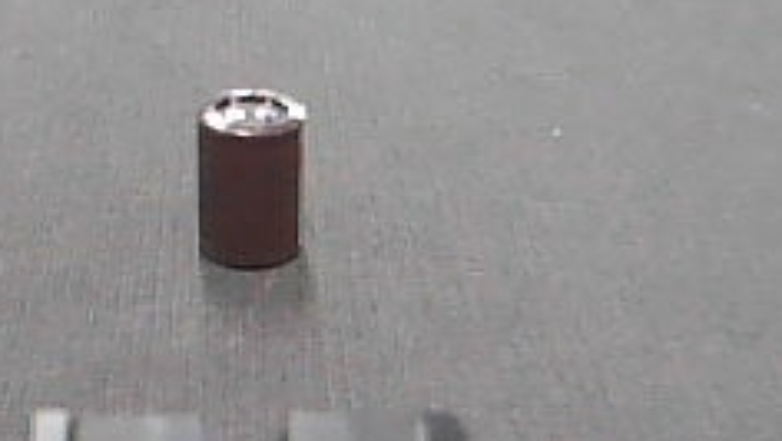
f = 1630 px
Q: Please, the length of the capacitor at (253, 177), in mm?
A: 49 millimeters
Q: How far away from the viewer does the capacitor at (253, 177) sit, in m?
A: 0.435 meters
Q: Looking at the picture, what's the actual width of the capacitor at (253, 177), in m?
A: 0.028 meters
